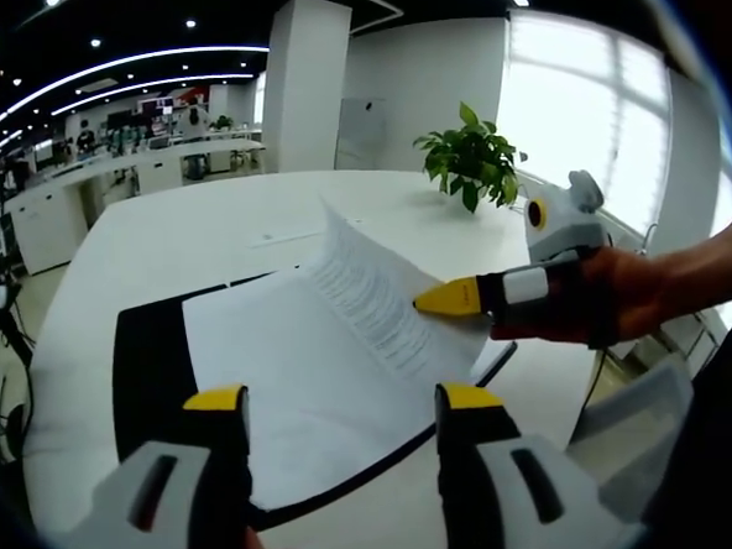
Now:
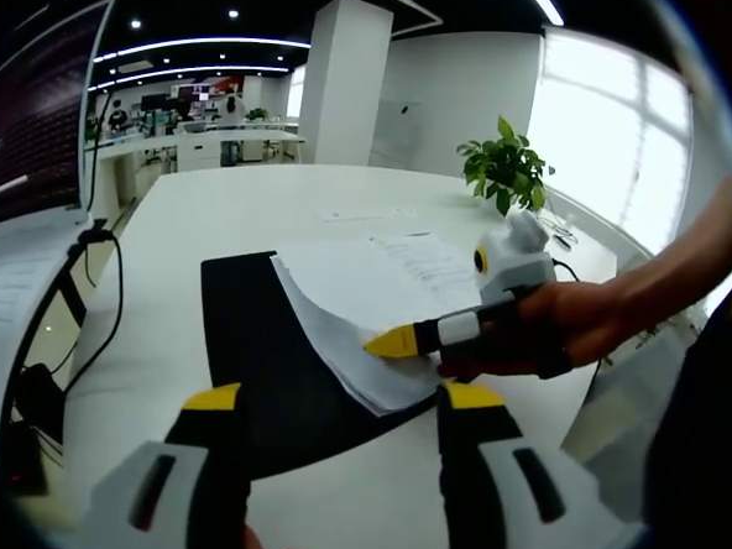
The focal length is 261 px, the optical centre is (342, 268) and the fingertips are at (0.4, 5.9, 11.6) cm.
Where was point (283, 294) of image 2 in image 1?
[186, 349]
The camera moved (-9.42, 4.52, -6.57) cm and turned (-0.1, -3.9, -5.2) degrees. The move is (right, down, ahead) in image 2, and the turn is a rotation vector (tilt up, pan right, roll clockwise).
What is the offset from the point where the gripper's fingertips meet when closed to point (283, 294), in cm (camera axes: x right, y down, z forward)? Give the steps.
Same point in image 1: (186, 349)
Lens distortion: too large to triangulate
Estimated depth ~ 33.2 cm
Right of the camera = (x - centre x) * depth / focal length = (283 - 342) * 33.2 / 261 = -7.5 cm
Down from the camera = (y - centre y) * depth / focal length = (294 - 268) * 33.2 / 261 = 3.3 cm
Offset = (right, down, depth) - fingertips = (-7.5, 3.3, 33.2) - (0.4, 5.9, 11.6) = (-7.9, -2.6, 21.6) cm
If I closed now, would that point be between the fingertips? no
